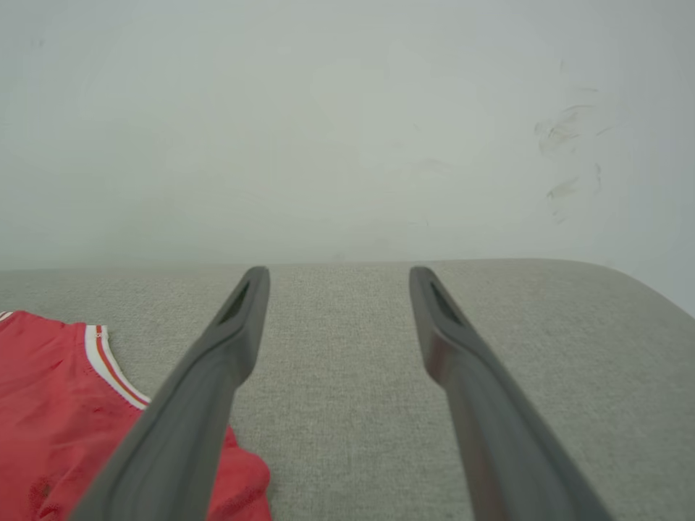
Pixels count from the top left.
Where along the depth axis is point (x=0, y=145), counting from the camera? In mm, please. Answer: Around 500 millimeters.
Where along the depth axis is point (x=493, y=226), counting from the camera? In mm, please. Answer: Around 585 millimeters.
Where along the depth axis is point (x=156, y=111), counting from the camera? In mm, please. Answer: Around 487 millimeters.
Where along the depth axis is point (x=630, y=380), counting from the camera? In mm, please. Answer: Around 242 millimeters.
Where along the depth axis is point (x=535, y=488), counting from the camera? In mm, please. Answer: Around 54 millimeters.
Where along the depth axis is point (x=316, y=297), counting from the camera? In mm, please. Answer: Around 326 millimeters.
